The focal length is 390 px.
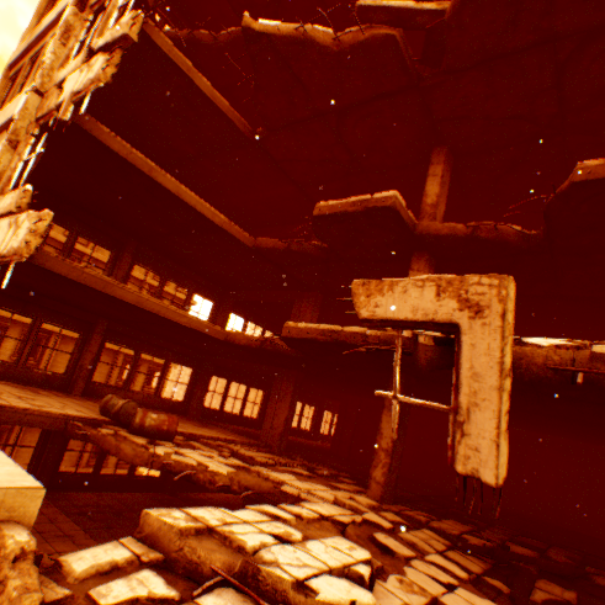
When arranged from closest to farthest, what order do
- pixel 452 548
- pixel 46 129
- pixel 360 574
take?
pixel 360 574
pixel 452 548
pixel 46 129

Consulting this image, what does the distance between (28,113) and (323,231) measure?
6.52 m

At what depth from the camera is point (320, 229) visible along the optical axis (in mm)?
10029

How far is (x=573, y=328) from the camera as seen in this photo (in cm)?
1218

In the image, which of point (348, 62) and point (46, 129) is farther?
point (348, 62)

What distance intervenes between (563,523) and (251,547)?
1313 cm

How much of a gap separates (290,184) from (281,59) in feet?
16.1

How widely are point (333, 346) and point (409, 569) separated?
14.8ft

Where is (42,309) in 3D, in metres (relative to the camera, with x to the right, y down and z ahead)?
(-8.01, 0.23, 11.71)

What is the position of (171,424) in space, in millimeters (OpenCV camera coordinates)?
(-2889, 2690, 8475)

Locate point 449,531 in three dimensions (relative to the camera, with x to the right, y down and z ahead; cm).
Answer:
(256, 403, 697)

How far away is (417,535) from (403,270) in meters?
6.74

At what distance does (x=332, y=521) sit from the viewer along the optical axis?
557 cm

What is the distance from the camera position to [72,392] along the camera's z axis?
12272 millimetres

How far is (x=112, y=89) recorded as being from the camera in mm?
11245

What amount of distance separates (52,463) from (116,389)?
2925mm

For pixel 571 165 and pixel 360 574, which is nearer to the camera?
pixel 360 574

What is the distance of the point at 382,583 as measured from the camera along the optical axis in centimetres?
387

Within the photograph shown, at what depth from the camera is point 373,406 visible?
17.1 meters

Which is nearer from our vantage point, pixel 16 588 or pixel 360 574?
pixel 16 588

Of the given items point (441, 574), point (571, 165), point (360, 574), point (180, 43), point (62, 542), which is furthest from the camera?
point (180, 43)

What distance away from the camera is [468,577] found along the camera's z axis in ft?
17.2

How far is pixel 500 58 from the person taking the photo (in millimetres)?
8093
